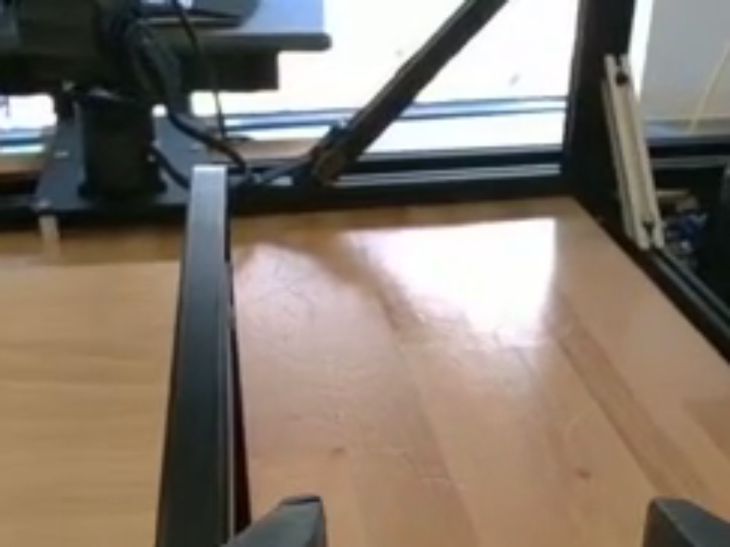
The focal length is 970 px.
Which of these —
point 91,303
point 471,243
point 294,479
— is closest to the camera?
point 91,303

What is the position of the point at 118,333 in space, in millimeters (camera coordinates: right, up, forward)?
(-75, -19, 298)

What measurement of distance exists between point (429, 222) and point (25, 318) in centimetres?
47.3

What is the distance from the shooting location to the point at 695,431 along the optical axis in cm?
49.8

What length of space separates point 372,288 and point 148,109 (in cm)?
21.6

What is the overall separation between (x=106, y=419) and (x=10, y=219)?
0.52m

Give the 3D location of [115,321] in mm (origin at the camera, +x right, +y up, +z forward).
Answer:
(-77, -15, 304)

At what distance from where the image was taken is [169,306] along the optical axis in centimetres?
31.1

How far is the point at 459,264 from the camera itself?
0.68 m

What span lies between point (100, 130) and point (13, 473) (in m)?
0.51

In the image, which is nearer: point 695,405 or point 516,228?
point 695,405

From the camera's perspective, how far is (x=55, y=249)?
2.307 feet

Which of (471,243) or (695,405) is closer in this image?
(695,405)

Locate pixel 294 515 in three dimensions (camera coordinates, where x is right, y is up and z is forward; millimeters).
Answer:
(-7, -24, 96)

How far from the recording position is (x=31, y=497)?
227mm

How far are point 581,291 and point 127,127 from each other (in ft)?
1.12

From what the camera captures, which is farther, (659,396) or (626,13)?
(626,13)

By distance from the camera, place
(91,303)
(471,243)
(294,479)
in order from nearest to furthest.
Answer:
(91,303)
(294,479)
(471,243)

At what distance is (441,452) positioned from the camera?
479 mm

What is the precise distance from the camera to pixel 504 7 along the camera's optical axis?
0.70 m

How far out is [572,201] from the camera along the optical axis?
2.600 ft

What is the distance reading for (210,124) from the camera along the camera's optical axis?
0.89 metres

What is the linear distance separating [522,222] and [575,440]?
11.45 inches
